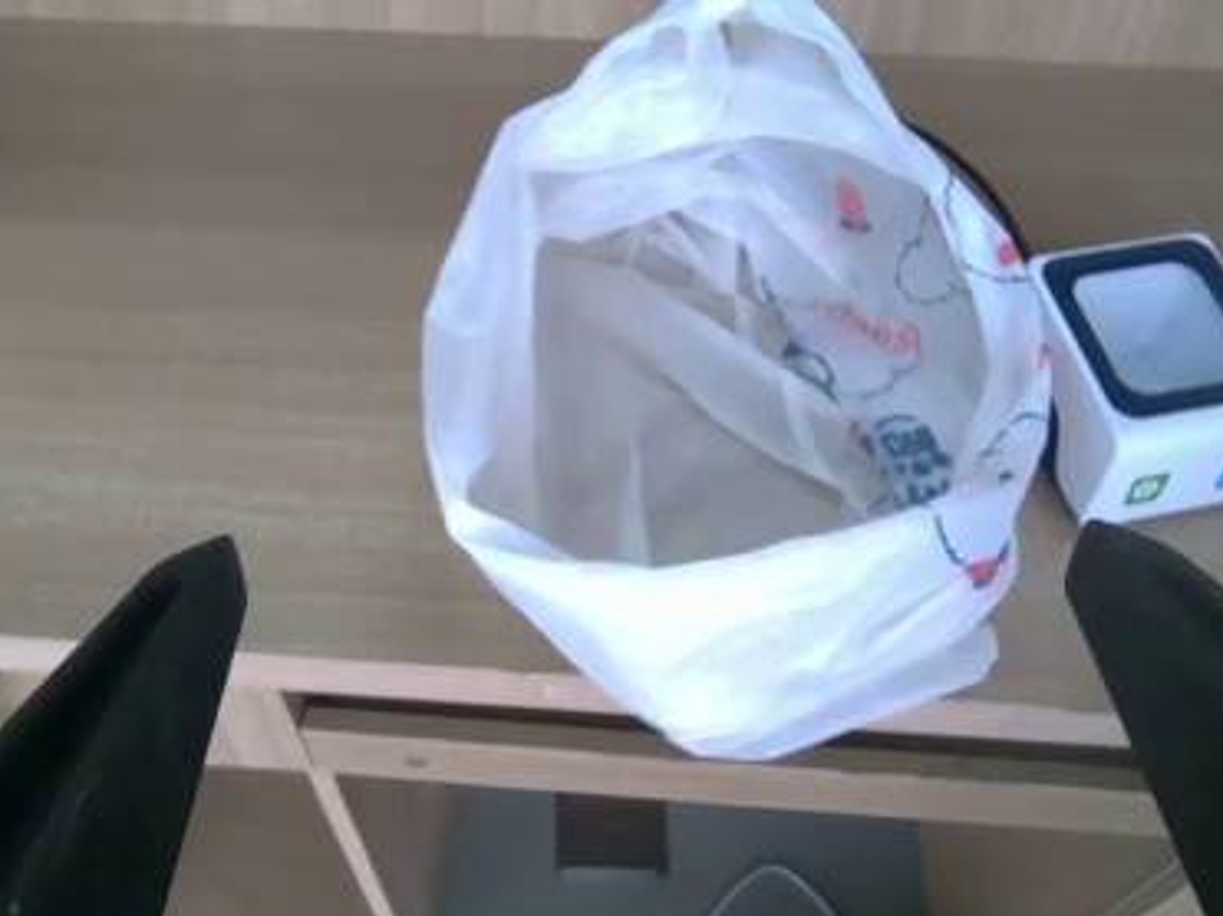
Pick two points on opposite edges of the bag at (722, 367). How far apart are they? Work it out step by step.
Real size ~ 29.3 cm
Endpoints: (506, 126), (990, 666)
Apparent size = sqrt((990 - 506)**2 + (666 - 126)**2) = 725 px
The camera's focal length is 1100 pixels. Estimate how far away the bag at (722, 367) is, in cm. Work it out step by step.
Depth = focal length * real size / apparent size = 1100 * 29.3 / 725 = 44.5 cm
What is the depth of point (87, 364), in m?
0.506
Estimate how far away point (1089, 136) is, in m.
0.612
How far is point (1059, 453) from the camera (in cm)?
45.4
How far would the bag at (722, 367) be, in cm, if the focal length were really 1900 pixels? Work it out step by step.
Depth = focal length * real size / apparent size = 1900 * 29.3 / 725 = 76.8 cm
